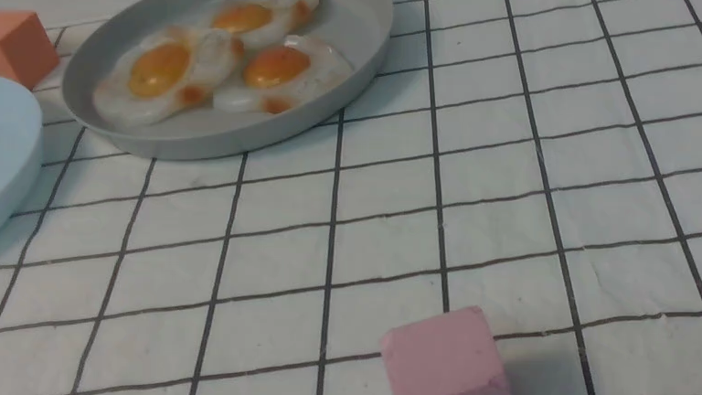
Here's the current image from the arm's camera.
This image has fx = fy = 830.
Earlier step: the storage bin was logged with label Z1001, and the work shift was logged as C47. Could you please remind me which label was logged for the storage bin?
Z1001

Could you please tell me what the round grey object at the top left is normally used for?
Holding or serving food

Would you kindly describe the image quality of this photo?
The photo is a little soft and grainy, but the main objects are still easy to make out.

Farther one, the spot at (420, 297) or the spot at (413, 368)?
spot at (420, 297)

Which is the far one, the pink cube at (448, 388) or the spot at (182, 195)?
spot at (182, 195)

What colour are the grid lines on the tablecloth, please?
Dark grey or black

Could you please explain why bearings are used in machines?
Bearings reduce friction and support moving parts so that they can turn or slide smoothly.

